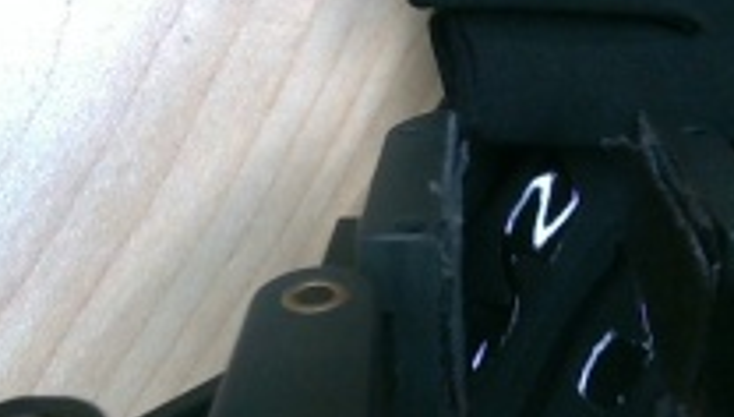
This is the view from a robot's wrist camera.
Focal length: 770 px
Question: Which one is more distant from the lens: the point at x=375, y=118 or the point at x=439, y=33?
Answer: The point at x=375, y=118

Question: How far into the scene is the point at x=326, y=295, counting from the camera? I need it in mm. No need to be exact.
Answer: 79 millimeters

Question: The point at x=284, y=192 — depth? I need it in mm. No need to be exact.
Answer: 137 millimeters

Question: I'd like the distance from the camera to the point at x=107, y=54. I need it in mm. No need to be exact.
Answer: 137 millimeters

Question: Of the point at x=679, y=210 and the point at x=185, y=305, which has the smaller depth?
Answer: The point at x=679, y=210

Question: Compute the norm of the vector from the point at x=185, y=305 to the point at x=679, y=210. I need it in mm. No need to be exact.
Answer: 83 millimeters

